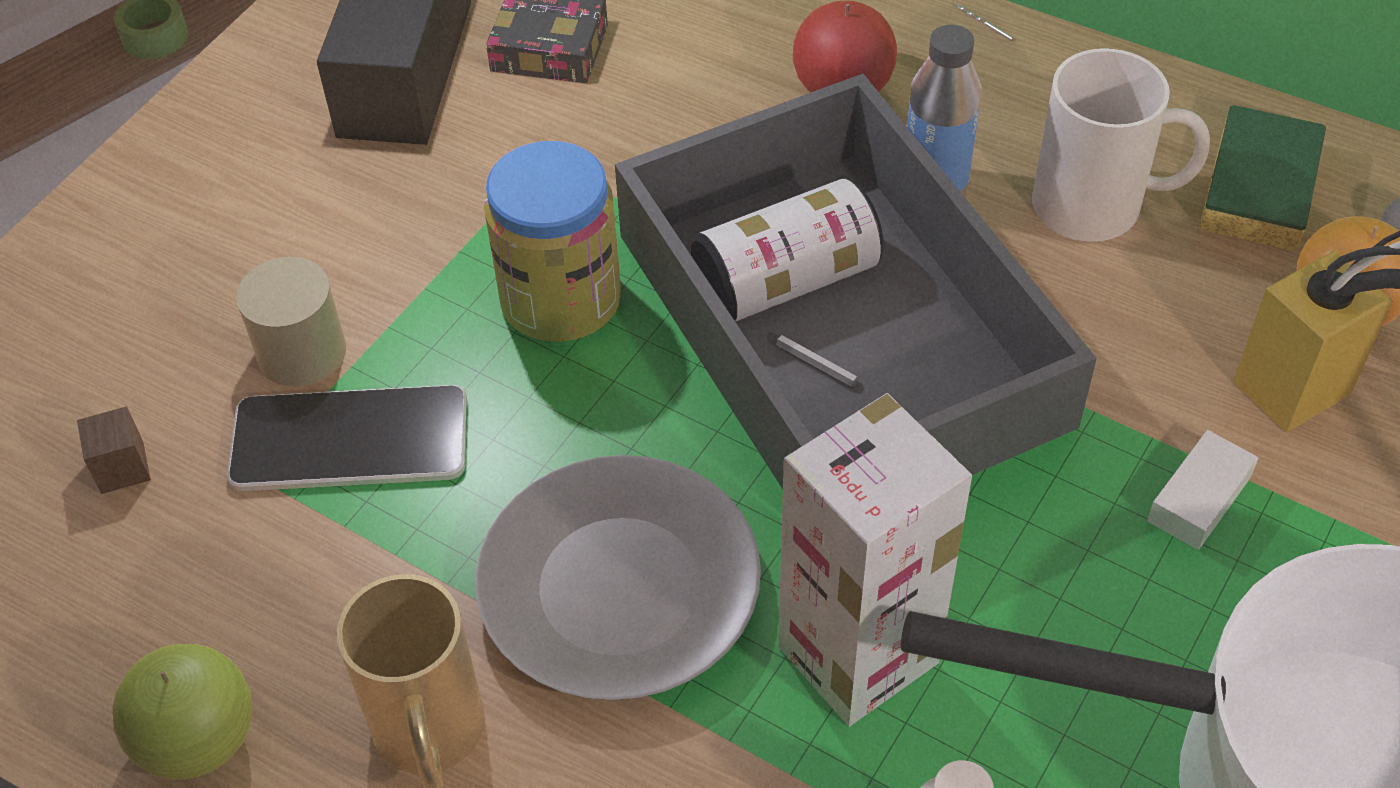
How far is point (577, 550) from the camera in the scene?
112.8cm

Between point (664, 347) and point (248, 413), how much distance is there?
0.942 ft

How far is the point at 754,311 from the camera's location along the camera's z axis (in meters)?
1.22

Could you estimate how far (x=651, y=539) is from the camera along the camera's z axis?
1.13 metres

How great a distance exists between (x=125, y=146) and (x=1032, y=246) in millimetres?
697

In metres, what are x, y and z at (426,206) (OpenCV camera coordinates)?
(-0.205, -0.140, 1.322)

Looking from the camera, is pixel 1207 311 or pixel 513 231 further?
pixel 1207 311

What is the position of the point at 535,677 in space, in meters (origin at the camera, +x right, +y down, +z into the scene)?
(-0.098, 0.169, 1.055)

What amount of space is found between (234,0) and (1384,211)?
2121 millimetres

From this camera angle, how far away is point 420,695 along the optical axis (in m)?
0.97

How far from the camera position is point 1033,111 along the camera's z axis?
137.0cm

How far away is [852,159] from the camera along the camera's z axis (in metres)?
1.34

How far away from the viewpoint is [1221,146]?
1302 mm

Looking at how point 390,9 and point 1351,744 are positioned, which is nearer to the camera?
point 1351,744

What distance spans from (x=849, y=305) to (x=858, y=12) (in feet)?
0.79

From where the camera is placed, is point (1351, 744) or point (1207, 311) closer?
point (1351, 744)

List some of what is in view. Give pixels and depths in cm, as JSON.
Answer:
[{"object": "cylinder", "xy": [291, 321], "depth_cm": 117.1}, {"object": "box", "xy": [866, 552], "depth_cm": 89.9}]

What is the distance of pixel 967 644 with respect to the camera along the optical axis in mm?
929
